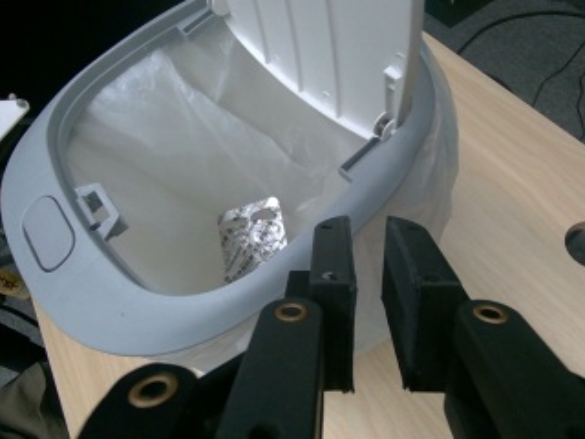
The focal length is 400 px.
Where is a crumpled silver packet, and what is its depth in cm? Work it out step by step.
Pixel: (251, 236)
Opposite edges: (222, 248), (285, 227)
Size in the image = sqrt((285 - 222)^2 + (248 - 227)^2) = 66 px
Physical size: about 5.2 cm
Depth = focal length * physical size / size in the image = 400 * 5.2 / 66 = 31.5 cm
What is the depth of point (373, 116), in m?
0.184
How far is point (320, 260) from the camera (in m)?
0.085
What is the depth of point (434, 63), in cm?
20.0
